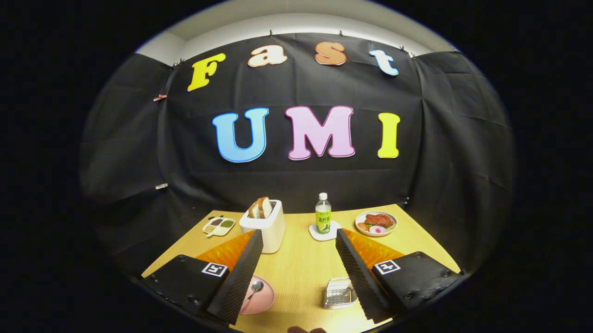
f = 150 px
1. Could you tell me how far apart the spot at pixel (349, 131) and the tabletop near (301, 273) really are? Report lengths in cm. A rough figure will do. Tell me briefly.
That's roughly 75 cm.
2. For this image, is the camera closer to the spot at pixel (394, 197) or not, when compared with the spot at pixel (373, 107)?
no
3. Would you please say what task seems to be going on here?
Handling tabletop breakfast items with a gripper
4. What distance separates the spot at pixel (391, 177) from the camera? Report lengths in cm. A rough figure will do. Tell me briefly.
81 cm from the camera.
5. More than 20 cm between the camera and the tabletop near (301, 273)?
yes
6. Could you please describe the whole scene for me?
A two-fingered gripper reaches over a light wooden table holding various food items and dishes, seen through a wide fisheye lens. Behind the table hangs a black cloth backdrop decorated with large colourful letters.
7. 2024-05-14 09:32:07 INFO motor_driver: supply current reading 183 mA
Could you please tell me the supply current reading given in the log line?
183 mA
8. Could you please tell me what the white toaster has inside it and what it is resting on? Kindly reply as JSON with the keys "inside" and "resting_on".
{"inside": "bread", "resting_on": "table"}
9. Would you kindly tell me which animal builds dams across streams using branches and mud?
The beaver
